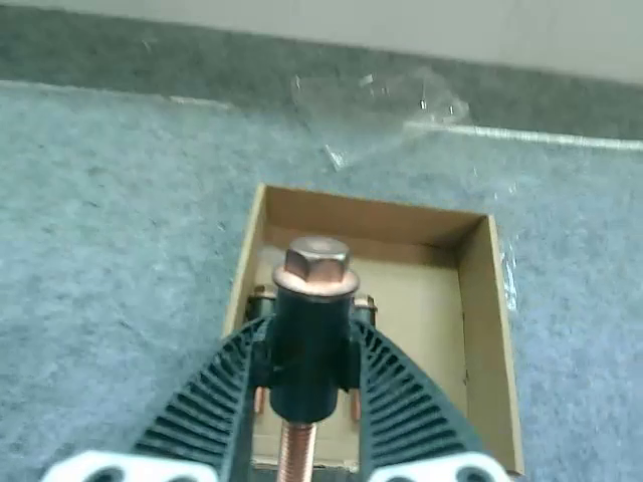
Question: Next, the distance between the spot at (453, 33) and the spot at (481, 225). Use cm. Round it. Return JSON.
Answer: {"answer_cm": 23}

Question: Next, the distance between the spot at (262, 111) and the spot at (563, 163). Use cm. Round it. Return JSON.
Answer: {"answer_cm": 26}

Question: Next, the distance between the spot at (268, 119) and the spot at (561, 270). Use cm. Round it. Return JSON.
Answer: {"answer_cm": 25}

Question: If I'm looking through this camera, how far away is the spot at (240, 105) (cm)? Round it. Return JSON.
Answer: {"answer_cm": 37}

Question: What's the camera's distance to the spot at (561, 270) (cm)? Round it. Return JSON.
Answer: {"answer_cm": 33}

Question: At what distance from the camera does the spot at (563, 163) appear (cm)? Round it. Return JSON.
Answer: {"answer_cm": 39}

